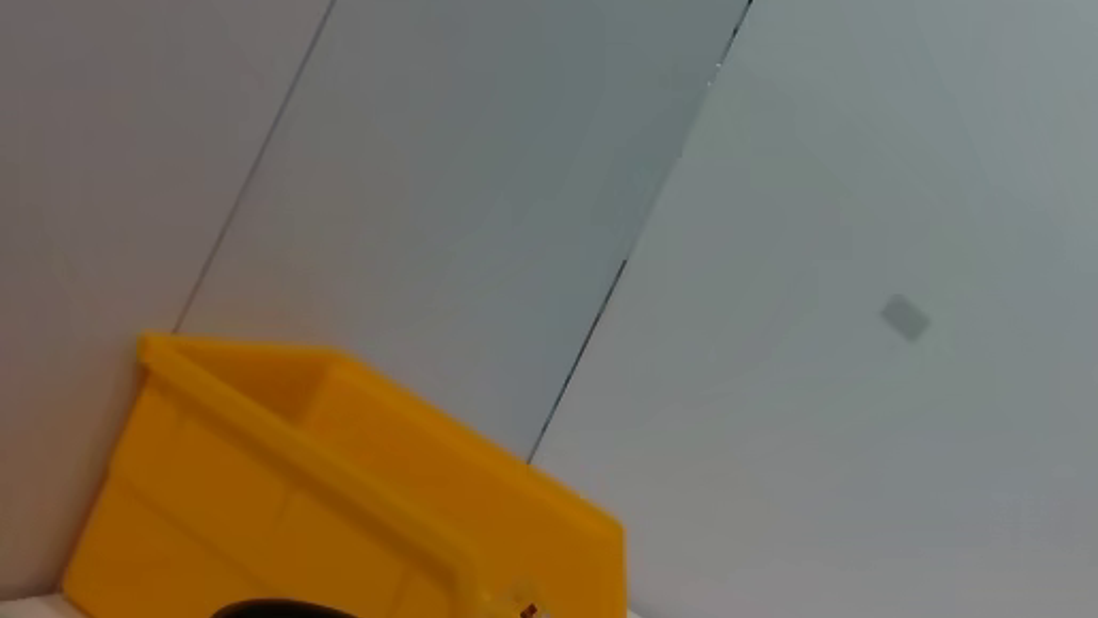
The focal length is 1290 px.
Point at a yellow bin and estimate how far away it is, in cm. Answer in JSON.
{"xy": [278, 469], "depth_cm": 51.7}
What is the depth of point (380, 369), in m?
0.713
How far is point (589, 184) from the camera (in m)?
0.841
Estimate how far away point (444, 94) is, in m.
0.660
